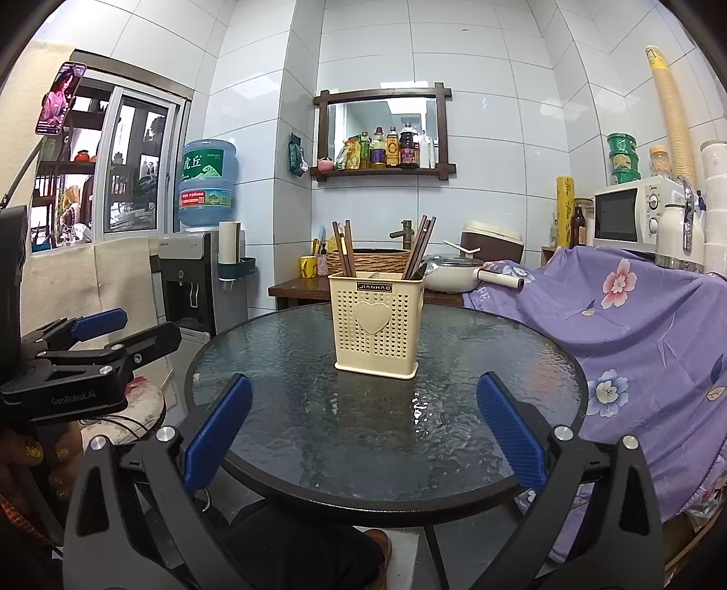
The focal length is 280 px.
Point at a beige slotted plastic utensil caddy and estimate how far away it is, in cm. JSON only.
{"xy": [377, 314], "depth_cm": 41.3}
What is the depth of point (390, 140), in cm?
127.4
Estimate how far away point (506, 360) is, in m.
0.473
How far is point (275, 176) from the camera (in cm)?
113.4
